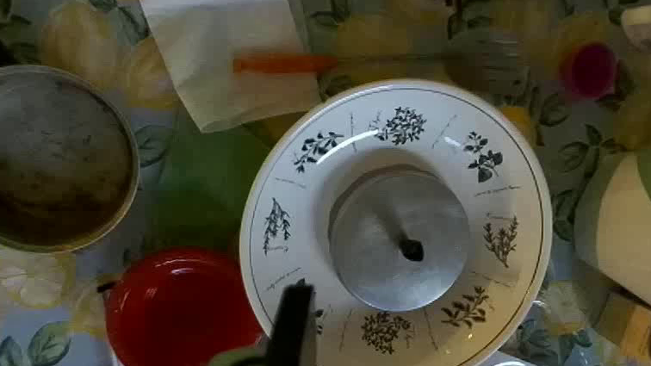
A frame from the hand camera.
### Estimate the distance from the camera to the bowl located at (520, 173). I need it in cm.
It's roughly 63.4 cm from the lens.

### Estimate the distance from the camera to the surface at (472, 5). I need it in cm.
It's roughly 66.5 cm from the lens.

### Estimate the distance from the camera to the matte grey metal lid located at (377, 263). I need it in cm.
It's roughly 64.3 cm from the lens.

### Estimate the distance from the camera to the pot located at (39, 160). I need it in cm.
It's roughly 61.6 cm from the lens.

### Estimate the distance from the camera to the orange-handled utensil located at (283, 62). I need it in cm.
It's roughly 64.3 cm from the lens.

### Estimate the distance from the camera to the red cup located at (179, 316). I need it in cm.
It's roughly 65.1 cm from the lens.

